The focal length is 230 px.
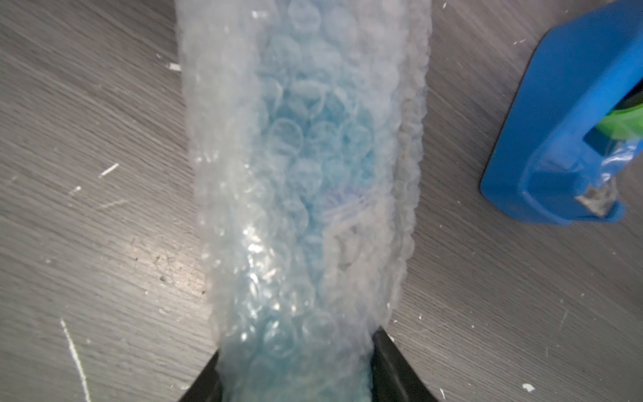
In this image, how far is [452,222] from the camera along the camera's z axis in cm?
14.8

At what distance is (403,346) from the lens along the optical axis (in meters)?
0.150

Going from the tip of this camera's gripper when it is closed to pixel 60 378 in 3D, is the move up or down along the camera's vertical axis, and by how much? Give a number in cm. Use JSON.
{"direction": "down", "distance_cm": 3.4}

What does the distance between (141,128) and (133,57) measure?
0.031 metres

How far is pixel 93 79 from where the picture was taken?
0.105m

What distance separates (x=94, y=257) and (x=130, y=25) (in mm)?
107

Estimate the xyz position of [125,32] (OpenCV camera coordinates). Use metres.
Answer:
(-0.087, -0.075, 0.106)

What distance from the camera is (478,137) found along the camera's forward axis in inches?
5.73

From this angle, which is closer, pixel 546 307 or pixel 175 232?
pixel 175 232

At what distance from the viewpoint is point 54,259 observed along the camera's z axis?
0.362ft

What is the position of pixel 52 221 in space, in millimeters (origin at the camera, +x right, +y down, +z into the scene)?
(-125, 9, 108)

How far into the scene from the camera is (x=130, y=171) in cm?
11.2

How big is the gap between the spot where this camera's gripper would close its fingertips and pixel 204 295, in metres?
0.066

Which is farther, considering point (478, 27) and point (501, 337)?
point (501, 337)

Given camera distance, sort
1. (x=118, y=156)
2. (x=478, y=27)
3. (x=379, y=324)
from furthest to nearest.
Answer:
(x=478, y=27) > (x=118, y=156) > (x=379, y=324)

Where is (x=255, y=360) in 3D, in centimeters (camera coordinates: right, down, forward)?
(-1.5, 4.0, 6.1)

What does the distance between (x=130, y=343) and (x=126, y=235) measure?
5.5 cm

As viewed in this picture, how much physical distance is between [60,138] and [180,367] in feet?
0.408

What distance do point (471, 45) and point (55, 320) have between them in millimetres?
271

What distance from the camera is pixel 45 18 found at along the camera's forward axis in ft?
0.328

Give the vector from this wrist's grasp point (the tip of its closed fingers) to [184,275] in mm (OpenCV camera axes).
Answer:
(-69, -14, 26)

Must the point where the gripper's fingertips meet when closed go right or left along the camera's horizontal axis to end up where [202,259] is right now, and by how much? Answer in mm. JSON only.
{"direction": "left", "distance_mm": 59}

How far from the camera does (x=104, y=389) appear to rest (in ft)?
0.395

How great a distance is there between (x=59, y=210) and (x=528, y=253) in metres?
0.286

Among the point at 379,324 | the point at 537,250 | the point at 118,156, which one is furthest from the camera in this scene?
the point at 537,250

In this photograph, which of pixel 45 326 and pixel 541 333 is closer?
pixel 45 326

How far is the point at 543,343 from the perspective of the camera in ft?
0.568
